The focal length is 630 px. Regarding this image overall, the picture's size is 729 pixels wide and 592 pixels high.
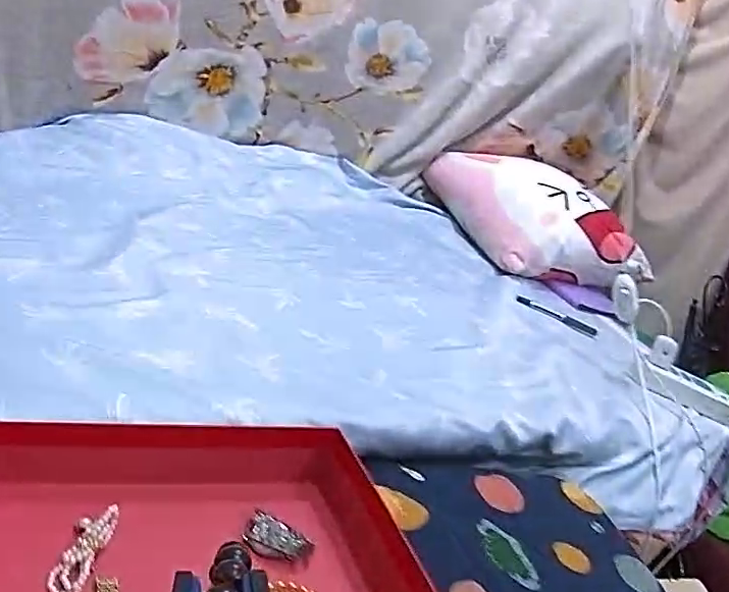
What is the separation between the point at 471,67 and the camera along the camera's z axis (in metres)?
1.207

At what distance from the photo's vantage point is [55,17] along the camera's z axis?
0.911 m

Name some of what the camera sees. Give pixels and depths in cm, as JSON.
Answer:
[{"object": "pink plush pillow", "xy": [533, 222], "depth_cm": 108.3}, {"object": "light blue quilt", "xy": [116, 293], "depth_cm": 54.9}]

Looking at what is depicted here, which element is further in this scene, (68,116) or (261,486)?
(68,116)

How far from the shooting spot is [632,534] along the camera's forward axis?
0.617m

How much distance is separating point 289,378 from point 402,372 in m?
0.124

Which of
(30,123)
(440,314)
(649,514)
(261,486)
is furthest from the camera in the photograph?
(30,123)

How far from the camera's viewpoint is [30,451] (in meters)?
0.336

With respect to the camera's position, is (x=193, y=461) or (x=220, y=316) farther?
(x=220, y=316)

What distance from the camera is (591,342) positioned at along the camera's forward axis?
2.959ft

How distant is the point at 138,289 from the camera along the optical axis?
0.572 meters

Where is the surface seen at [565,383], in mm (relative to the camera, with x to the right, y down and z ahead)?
(235, 91, 699)

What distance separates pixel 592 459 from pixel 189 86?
35.59 inches

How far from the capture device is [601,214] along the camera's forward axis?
1.151 meters

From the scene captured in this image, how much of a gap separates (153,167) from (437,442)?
701 millimetres

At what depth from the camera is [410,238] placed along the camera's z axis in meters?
1.081

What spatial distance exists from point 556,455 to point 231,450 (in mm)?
342

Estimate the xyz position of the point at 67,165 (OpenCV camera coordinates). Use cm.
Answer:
(-45.2, -22.4, 90.2)
